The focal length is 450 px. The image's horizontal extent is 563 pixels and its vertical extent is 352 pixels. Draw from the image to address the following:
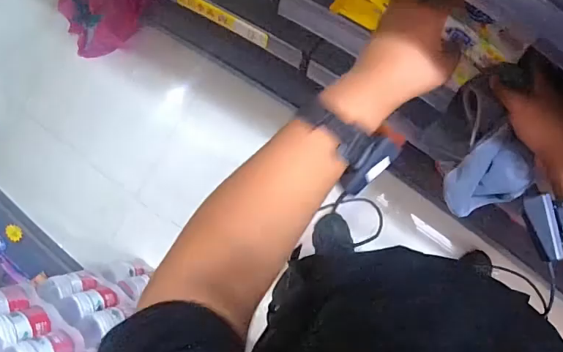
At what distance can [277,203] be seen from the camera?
0.362 m

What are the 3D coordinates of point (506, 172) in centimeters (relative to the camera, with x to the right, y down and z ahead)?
(23.8, -1.1, 44.2)

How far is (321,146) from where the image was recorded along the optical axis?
373 millimetres

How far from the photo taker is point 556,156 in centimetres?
37.6

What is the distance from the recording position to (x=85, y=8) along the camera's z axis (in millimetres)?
1492

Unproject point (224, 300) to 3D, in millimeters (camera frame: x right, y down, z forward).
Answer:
(-45, 93, 332)

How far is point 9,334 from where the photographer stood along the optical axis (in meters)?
0.773

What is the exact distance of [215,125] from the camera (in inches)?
62.41

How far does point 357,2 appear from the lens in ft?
1.971

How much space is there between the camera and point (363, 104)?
1.251 ft

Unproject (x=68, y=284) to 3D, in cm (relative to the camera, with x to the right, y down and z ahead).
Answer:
(-58.4, 25.6, 109.4)

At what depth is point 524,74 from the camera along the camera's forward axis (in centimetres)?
43.4
